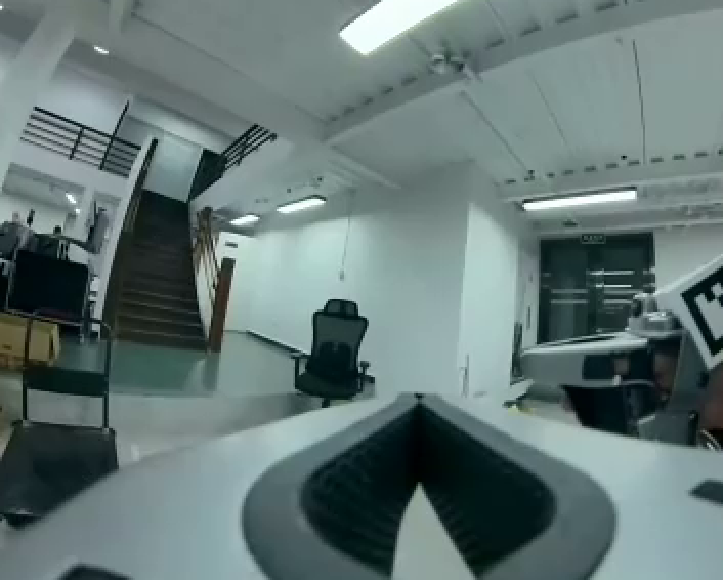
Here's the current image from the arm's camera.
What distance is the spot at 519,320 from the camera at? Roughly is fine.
The camera sees the spot at 519,320 at a depth of 4.1 m.
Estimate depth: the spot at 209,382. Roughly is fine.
The camera is separated from the spot at 209,382 by 2.8 m.
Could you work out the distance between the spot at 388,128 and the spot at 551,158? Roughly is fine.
The Euclidean distance from the spot at 388,128 to the spot at 551,158 measures 1.7 m.
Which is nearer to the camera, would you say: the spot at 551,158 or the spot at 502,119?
Between the spot at 551,158 and the spot at 502,119, the one that comes first in depth is the spot at 502,119.
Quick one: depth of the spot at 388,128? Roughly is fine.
The range from the camera to the spot at 388,128 is 2.6 m.
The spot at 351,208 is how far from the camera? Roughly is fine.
In camera coordinates, the spot at 351,208 has a depth of 4.3 m.
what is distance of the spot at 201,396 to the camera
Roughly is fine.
The depth of the spot at 201,396 is 2.4 m.
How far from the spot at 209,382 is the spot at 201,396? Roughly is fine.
The vector from the spot at 201,396 to the spot at 209,382 has a length of 0.4 m.
